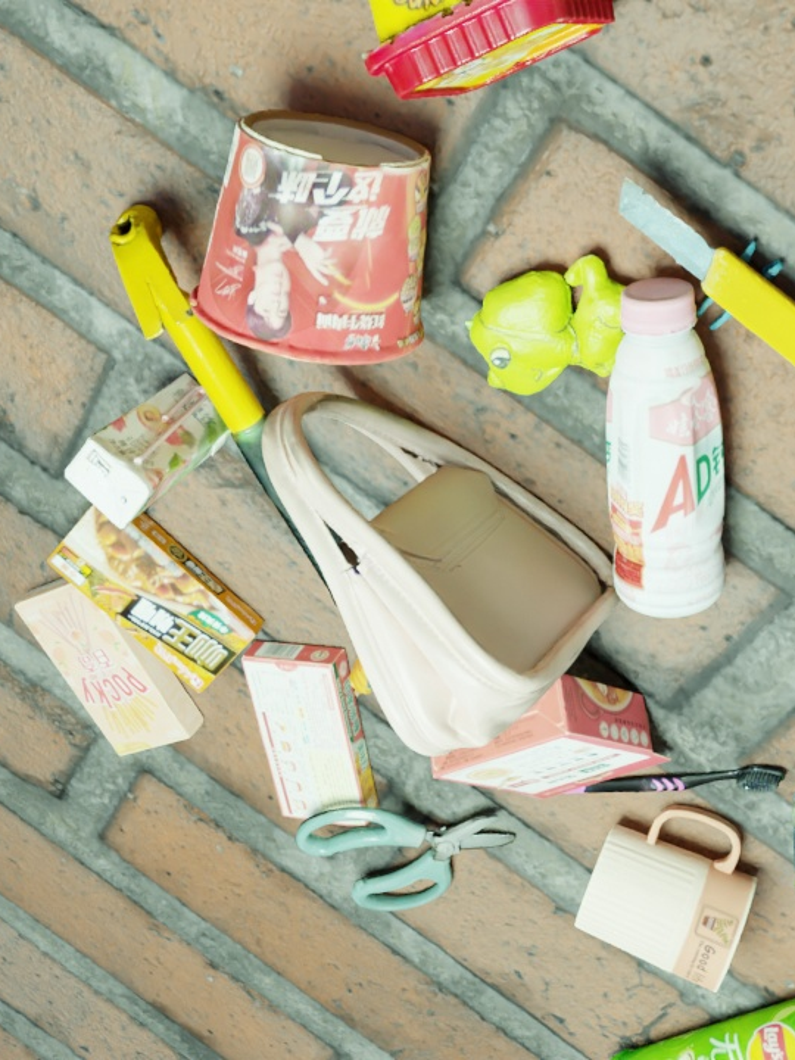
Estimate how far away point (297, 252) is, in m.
0.708
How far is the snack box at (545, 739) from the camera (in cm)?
91.4
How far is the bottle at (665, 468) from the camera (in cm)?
78.0
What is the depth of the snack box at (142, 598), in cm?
101.1
